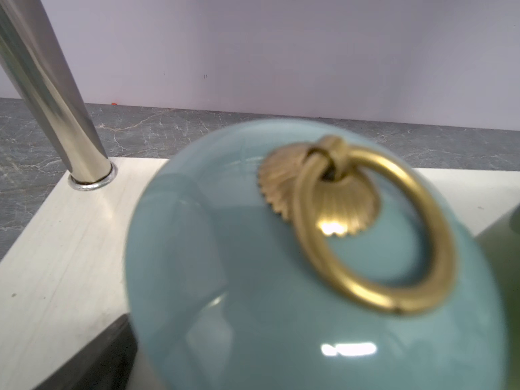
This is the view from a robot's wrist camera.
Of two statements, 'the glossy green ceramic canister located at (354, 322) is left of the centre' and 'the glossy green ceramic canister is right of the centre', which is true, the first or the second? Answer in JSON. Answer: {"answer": "the second"}
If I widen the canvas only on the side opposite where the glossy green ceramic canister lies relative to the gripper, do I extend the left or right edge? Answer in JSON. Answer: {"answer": "left"}
